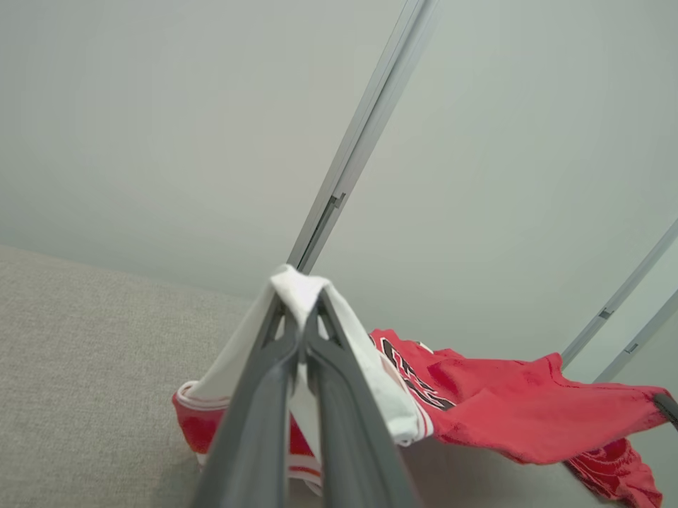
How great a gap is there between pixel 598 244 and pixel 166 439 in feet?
3.713

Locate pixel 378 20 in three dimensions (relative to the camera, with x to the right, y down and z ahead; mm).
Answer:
(66, -383, 567)

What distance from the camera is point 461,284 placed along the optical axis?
92.0 centimetres

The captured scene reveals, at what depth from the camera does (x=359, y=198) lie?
72.1cm

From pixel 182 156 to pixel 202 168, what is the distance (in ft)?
0.123

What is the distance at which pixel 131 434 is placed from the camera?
0.719 ft

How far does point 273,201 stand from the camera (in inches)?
26.01

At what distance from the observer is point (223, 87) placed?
0.539 m

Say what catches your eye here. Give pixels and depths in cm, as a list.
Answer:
- white cloth (298, 286): 9.6 cm

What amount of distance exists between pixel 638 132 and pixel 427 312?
65.2 cm

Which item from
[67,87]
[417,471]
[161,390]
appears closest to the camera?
[161,390]

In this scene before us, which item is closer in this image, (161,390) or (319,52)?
(161,390)

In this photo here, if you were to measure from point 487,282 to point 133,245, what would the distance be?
0.831m

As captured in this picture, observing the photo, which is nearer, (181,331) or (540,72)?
(181,331)

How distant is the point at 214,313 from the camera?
0.388 m

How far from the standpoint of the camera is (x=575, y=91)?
751 mm

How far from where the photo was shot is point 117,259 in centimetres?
61.0

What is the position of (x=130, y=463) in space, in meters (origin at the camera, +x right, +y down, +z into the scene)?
(-0.127, 0.129, 0.203)
